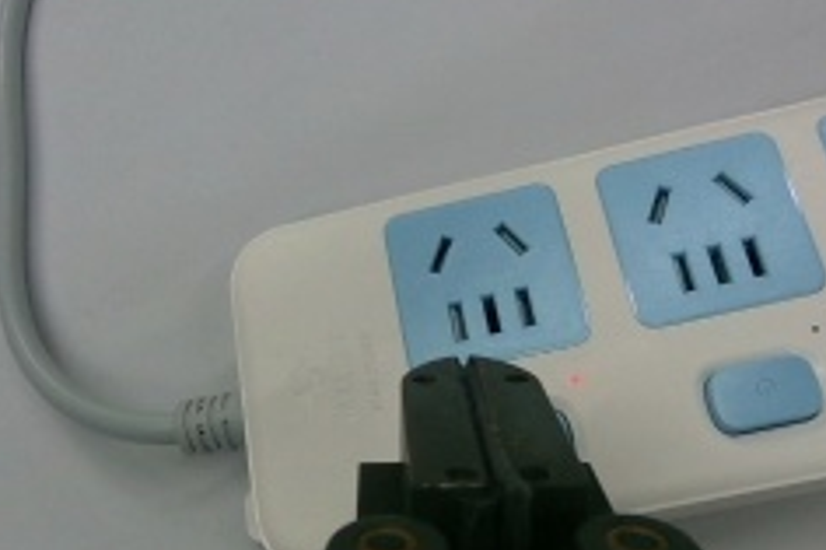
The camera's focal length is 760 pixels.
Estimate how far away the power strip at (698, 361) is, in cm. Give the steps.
True size ~ 7.0 cm
Endpoints: (656, 138), (726, 502)
Size in the image = sqrt((726 - 656)**2 + (502 - 138)**2) = 371 px
Depth = focal length * true size / size in the image = 760 * 7.0 / 371 = 14.3 cm
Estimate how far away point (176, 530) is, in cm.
17.0
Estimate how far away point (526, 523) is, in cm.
7.8
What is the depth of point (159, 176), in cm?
20.0
